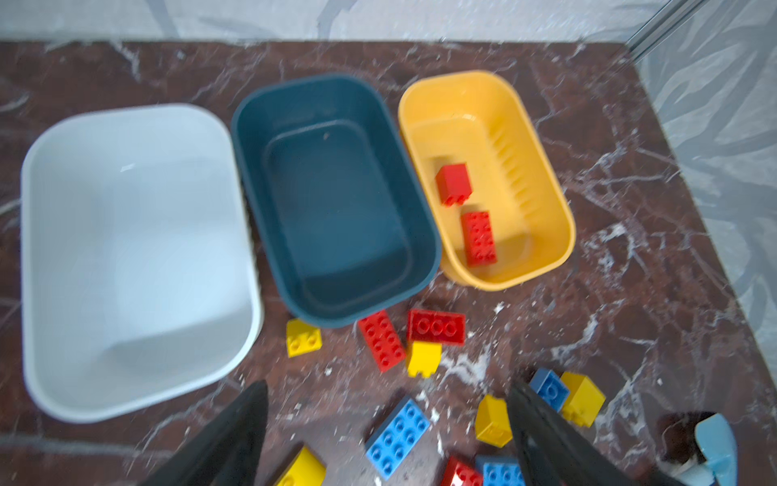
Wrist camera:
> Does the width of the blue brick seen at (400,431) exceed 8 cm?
nope
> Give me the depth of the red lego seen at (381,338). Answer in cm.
29.5 cm
